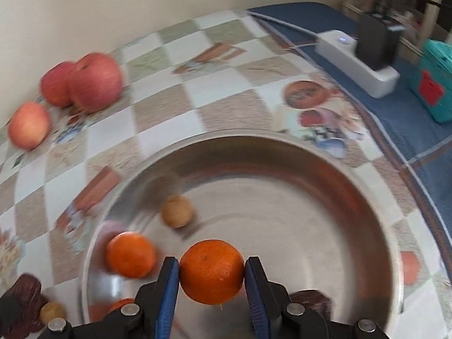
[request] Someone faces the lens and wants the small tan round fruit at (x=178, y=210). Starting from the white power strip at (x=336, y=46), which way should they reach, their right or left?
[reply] Right
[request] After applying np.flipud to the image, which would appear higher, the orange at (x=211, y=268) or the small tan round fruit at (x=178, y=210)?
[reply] The orange
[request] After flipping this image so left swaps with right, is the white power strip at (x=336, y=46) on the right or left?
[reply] Left
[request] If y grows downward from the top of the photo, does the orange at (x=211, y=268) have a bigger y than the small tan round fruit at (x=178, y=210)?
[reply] Yes
